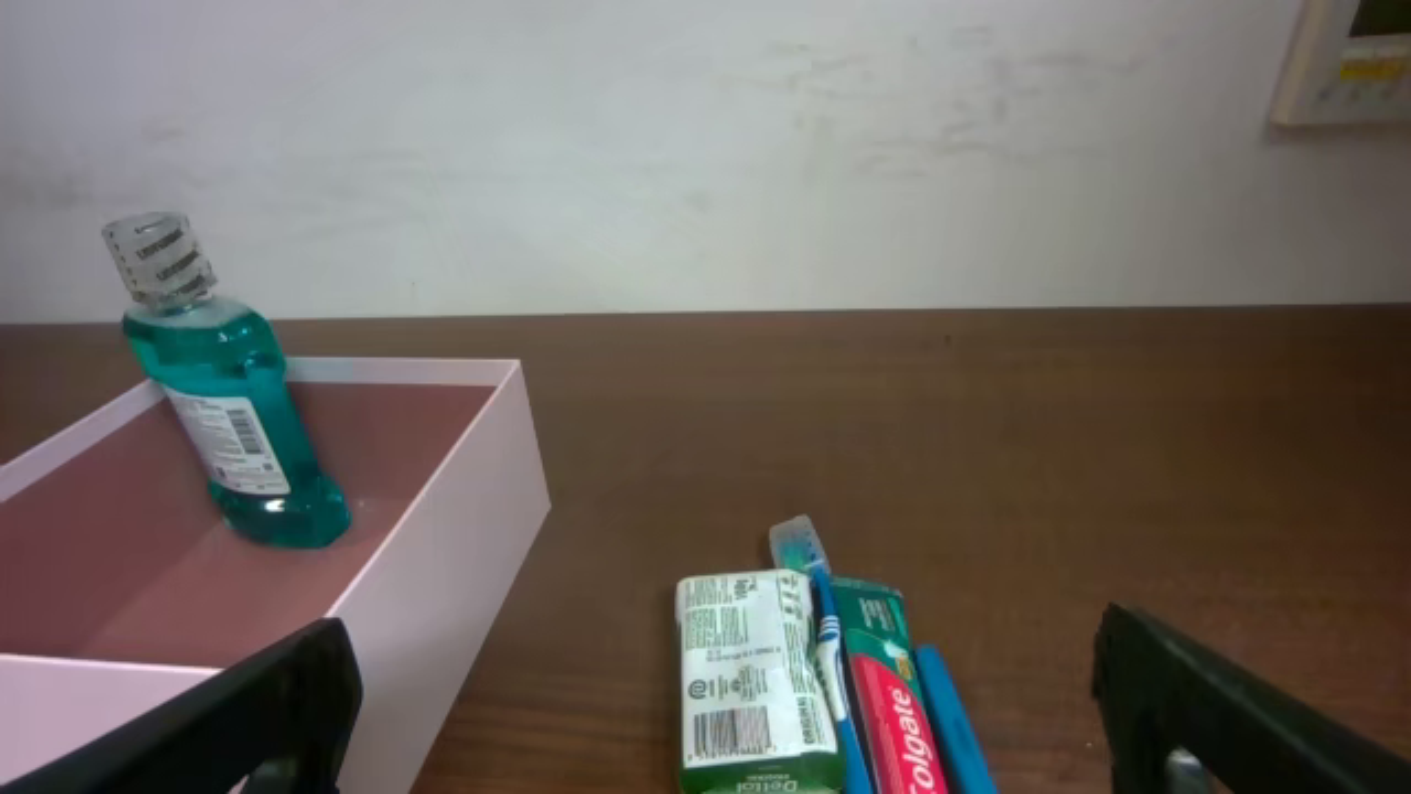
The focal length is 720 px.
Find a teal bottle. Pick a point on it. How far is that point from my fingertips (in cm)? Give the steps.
Where the fingertips would meet: at (697, 657), depth ≈ 9.5 cm
Teal bottle: at (203, 340), depth ≈ 31.2 cm
Ahead = object depth - fingertip depth = 31.2 - 9.5 = 21.7 cm
Right of the fingertips ≈ -21.8 cm
Down from the fingertips ≈ -5.9 cm
Distance = √(ahead² + right² + down²) = √(21.7² + (-21.8)² + (-5.9)²) = 31.3 cm
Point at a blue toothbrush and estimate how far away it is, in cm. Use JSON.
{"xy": [796, 548], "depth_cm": 34.5}
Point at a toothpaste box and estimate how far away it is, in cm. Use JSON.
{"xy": [889, 713], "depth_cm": 25.7}
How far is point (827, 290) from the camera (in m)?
0.618
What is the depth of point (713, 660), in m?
0.267
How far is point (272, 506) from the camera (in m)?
0.362
